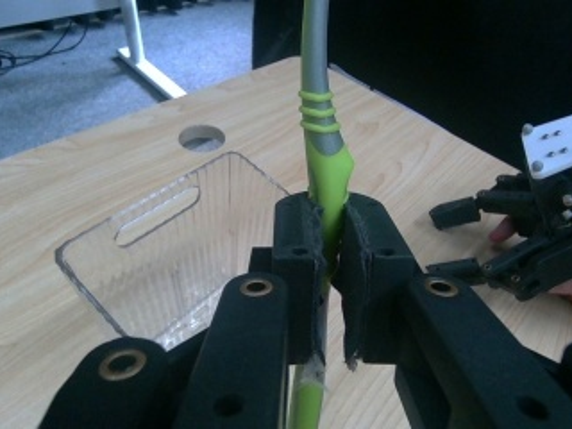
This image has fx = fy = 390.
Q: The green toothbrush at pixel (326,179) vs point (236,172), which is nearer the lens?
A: The green toothbrush at pixel (326,179)
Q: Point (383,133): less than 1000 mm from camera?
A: Yes
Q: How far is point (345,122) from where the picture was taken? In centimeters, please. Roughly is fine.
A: 48 cm
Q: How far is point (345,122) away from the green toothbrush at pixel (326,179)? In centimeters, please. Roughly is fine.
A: 40 cm
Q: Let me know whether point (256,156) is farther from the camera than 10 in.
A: Yes
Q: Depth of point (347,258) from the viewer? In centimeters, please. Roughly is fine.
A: 9 cm
